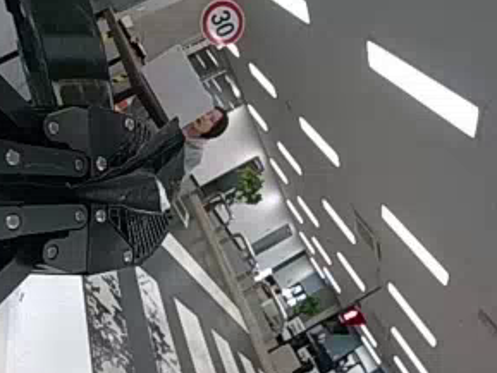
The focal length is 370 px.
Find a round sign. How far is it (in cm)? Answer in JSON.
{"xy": [222, 18], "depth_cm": 374.9}
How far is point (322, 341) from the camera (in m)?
8.988
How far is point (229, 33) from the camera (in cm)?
380.4
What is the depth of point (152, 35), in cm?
597.3
